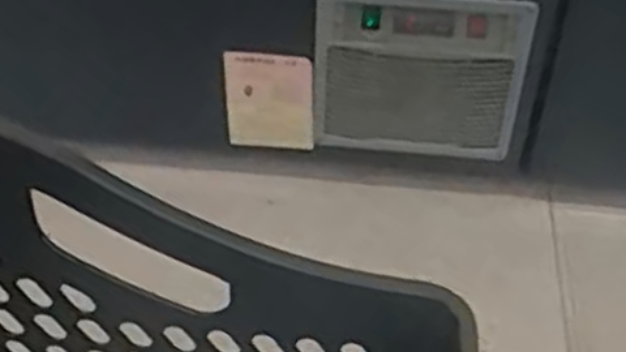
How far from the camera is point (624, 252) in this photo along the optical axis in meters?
1.402

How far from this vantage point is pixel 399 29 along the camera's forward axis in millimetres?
1217

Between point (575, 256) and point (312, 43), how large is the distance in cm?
54.0

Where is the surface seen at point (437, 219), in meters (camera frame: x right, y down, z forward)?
(0.182, 0.064, 1.351)

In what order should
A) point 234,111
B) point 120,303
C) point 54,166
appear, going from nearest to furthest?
1. point 54,166
2. point 120,303
3. point 234,111

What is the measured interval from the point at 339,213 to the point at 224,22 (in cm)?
32.8

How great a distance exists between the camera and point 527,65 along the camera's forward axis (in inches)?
50.09

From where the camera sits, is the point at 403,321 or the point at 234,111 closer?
the point at 403,321

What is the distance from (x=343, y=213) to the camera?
1.377m

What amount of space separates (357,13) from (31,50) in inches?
20.49

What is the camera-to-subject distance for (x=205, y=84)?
133.8 centimetres

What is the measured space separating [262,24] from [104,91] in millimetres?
311

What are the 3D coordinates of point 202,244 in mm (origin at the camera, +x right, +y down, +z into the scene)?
(-67, 42, 573)

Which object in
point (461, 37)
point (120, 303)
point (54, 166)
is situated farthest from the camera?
point (461, 37)

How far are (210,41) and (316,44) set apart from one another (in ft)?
0.511

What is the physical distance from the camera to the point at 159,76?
1364 millimetres

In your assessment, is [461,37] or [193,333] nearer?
[193,333]

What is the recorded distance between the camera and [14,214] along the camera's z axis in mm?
581

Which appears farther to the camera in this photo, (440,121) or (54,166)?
(440,121)

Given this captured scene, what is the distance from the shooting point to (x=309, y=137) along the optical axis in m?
1.331

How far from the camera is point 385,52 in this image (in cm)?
124.0

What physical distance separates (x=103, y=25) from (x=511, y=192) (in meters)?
0.657

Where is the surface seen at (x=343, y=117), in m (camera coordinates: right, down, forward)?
(0.044, -0.082, 1.304)
